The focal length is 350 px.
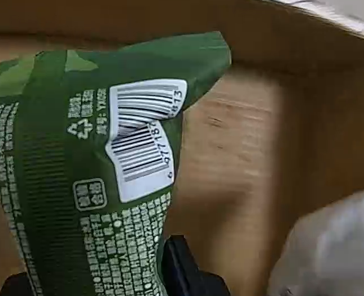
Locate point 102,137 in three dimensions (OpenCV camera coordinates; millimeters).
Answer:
(-17, -2, 72)

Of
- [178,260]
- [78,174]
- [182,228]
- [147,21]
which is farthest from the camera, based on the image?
[182,228]

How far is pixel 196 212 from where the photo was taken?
0.891ft

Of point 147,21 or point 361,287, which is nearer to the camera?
point 361,287

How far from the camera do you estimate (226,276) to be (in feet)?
0.93

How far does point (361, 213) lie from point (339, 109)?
0.523 ft

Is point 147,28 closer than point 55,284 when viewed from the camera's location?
No

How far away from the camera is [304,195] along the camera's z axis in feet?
0.96

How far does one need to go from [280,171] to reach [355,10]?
127.5 centimetres

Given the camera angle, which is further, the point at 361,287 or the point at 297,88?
the point at 297,88

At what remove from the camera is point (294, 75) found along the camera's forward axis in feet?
0.96

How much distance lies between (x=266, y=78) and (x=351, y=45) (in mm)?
89

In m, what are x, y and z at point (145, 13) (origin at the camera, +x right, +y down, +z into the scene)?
(-0.019, -0.080, 0.195)

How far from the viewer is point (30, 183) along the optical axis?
7.0 centimetres

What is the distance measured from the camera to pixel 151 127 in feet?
0.26

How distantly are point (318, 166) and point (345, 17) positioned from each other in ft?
0.43

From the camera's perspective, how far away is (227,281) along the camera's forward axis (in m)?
0.28

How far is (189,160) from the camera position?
0.27m

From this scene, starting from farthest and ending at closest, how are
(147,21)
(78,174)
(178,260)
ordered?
1. (147,21)
2. (178,260)
3. (78,174)

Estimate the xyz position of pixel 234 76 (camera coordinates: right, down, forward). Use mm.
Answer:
(43, -57, 275)

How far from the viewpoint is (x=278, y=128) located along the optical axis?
0.951 feet

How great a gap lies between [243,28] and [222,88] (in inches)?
2.72

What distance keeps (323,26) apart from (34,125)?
0.18m
